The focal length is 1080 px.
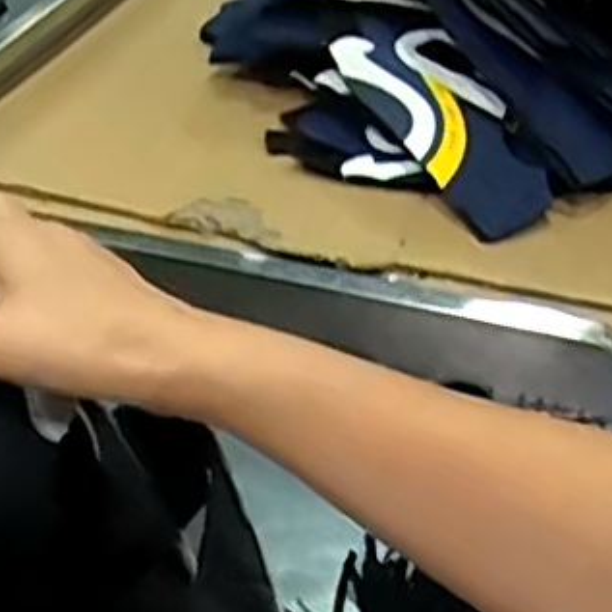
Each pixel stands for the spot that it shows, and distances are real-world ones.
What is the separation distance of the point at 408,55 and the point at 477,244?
0.199 meters

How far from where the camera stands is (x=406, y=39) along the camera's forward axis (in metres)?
0.897

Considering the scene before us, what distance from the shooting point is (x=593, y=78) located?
32.66 inches

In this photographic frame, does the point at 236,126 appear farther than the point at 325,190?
Yes

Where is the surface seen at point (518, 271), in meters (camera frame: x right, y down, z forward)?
(0.148, -0.024, 0.751)

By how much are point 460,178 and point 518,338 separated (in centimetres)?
21.0

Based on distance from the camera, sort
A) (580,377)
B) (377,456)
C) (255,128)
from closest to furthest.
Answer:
(377,456), (580,377), (255,128)

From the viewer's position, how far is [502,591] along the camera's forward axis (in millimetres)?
367

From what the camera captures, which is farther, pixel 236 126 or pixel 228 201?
pixel 236 126

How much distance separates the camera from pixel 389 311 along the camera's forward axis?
0.669 meters

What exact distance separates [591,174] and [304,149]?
0.754ft

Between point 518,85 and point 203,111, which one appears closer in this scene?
point 518,85

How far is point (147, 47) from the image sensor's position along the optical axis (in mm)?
1077

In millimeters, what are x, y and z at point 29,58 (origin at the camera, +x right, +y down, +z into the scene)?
(-286, -256, 1123)

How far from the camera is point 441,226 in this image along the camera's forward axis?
797 mm

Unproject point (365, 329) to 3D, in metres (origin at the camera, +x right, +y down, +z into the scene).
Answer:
(0.038, 0.014, 0.679)

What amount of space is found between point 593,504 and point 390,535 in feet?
0.232

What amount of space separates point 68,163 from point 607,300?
1.580 feet

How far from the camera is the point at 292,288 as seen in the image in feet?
2.229

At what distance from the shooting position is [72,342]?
1.263ft

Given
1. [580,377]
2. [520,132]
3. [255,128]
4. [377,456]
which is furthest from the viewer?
[255,128]

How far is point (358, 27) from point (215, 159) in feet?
0.550

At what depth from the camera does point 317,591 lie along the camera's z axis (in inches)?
23.42
